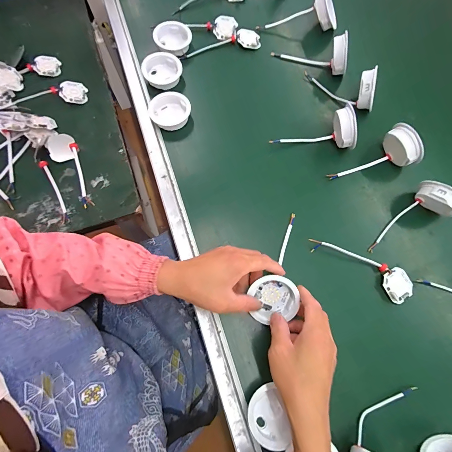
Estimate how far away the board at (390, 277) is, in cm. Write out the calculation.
Edge pixels: (309, 238), (406, 299)
Actual size: about 17.8 cm
Size in the image = sqrt((406 - 309)^2 + (299 - 238)^2) = 115 px
Focal length: about 270 px
Distance from the camera = focal length * actual size / size in the image = 270 * 17.8 / 115 = 41.8 cm
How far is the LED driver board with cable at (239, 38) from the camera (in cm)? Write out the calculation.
Edge pixels: (182, 57), (260, 47)
Actual size: about 16.0 cm
Size in the image = sqrt((260 - 182)^2 + (57 - 47)^2) = 79 px
Distance from the camera = focal length * actual size / size in the image = 270 * 16.0 / 79 = 54.7 cm
